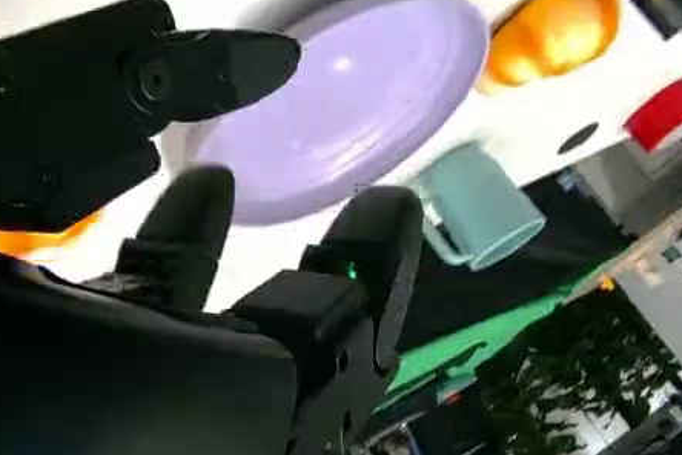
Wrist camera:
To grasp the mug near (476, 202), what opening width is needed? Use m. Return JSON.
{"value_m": 0.092}
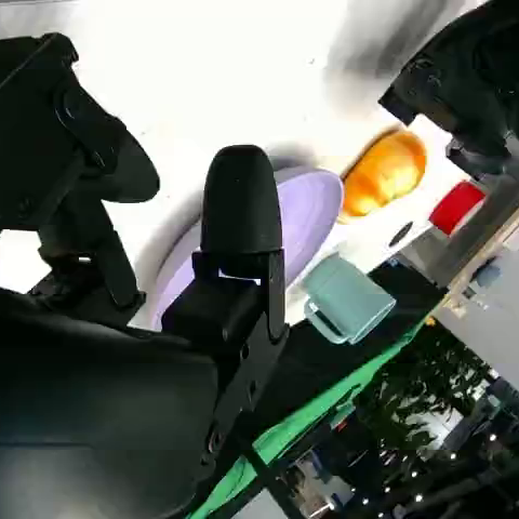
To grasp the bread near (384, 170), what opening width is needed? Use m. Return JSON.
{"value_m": 0.056}
